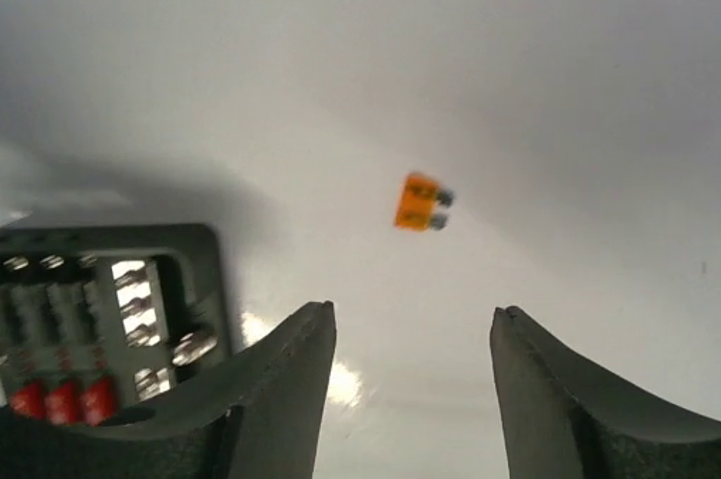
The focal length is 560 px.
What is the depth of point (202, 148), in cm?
19.7
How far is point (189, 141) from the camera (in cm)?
19.6
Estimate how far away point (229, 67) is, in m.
0.189
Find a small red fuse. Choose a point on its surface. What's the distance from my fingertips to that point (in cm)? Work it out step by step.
Where the fingertips would meet: pixel (401, 316), depth ≈ 14.9 cm
Small red fuse: pixel (98, 400), depth ≈ 19.2 cm
Forward = object depth - fingertip depth = 19.2 - 14.9 = 4.3 cm
Right of the fingertips ≈ -10.7 cm
Down from the fingertips ≈ 3.5 cm
Total distance = sqrt(forward^2 + right^2 + down^2) = sqrt(4.3^2 + (-10.7)^2 + 3.5^2) = 12.1 cm
